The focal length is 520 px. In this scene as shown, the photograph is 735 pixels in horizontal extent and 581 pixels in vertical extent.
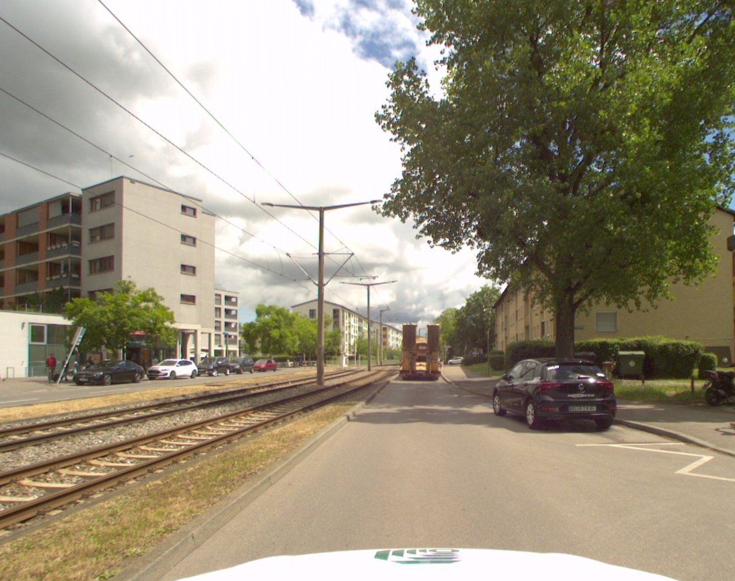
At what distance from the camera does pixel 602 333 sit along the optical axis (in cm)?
3236

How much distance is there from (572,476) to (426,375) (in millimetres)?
25468

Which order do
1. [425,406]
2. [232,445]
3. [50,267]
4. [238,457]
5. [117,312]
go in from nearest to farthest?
[238,457] < [232,445] < [425,406] < [117,312] < [50,267]

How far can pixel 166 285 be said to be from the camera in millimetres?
49362

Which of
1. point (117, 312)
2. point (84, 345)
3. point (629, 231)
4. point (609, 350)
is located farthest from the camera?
point (117, 312)

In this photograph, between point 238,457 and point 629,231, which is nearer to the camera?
point 238,457

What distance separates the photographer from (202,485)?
19.4 ft

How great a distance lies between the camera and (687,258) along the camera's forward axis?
18.7 meters

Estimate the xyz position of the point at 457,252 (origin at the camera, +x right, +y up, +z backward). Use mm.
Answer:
(3843, 1513, -21830)

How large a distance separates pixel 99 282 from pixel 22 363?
29.8 feet

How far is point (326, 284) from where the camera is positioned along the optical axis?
28794 millimetres

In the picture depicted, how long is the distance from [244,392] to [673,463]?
20339 millimetres

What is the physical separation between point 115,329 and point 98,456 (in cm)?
3005

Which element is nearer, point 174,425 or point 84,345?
point 174,425

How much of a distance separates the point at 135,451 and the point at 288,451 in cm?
341

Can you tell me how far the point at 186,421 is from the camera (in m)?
13.7

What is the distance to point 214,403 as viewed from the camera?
1783 centimetres

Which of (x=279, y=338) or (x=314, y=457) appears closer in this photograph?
(x=314, y=457)

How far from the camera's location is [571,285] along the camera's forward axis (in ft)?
70.9

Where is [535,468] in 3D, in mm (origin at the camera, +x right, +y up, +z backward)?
(2230, -2321, -6513)

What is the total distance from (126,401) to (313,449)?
12503 mm

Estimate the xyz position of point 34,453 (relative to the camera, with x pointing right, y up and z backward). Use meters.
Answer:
(-5.77, -2.84, -9.38)

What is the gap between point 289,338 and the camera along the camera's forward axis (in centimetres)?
6382
